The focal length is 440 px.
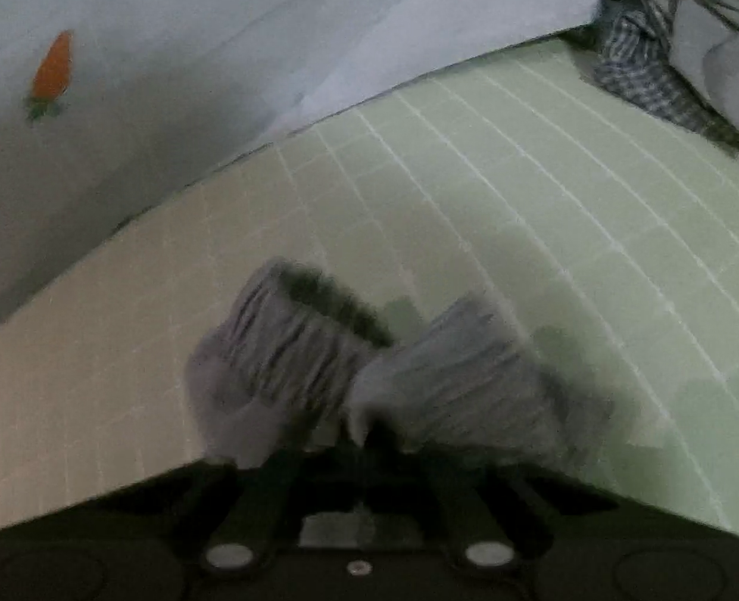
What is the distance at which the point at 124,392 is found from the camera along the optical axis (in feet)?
0.86

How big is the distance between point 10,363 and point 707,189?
0.60 meters

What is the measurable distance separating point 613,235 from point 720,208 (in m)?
0.09

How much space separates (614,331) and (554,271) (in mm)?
47

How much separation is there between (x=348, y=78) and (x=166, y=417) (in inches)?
12.07

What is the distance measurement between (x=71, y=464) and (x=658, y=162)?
0.45 metres

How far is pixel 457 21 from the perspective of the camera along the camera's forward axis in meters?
0.32

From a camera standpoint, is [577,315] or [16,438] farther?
[16,438]

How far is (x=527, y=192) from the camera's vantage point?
0.838 ft

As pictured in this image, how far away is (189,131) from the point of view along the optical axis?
1.077 feet

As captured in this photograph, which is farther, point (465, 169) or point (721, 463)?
point (465, 169)

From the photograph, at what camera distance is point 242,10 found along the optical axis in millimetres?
263

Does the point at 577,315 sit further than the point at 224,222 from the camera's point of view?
No

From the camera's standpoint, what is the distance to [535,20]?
1.014ft

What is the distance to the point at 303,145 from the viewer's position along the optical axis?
0.35m

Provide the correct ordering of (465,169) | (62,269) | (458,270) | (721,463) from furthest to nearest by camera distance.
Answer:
1. (62,269)
2. (465,169)
3. (458,270)
4. (721,463)

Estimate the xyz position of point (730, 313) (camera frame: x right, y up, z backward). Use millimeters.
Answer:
(190, -5, -174)

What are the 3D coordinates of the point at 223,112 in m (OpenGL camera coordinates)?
(-0.122, 0.158, -0.332)

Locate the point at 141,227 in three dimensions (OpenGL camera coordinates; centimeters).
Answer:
(-20.9, 6.8, -36.4)

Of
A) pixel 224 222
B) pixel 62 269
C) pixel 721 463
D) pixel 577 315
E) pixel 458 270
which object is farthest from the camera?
pixel 62 269

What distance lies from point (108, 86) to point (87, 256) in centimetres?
18.6

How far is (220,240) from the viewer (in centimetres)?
31.3

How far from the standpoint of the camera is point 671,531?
51 millimetres
